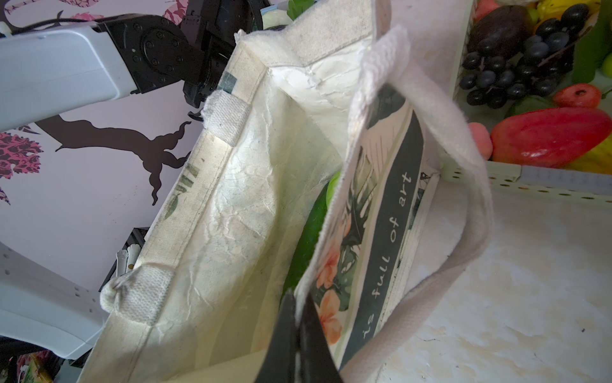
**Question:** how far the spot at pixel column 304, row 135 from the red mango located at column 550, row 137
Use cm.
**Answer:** About 21.8 centimeters apart.

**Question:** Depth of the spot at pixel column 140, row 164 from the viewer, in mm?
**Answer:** Somewhere near 577 millimeters.

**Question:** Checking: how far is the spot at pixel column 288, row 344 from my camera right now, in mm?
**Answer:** I'd say 65 millimeters.

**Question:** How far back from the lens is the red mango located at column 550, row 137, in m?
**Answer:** Around 0.184 meters.

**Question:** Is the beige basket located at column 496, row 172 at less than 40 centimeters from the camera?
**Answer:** Yes

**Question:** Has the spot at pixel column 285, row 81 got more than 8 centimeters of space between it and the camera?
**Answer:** Yes

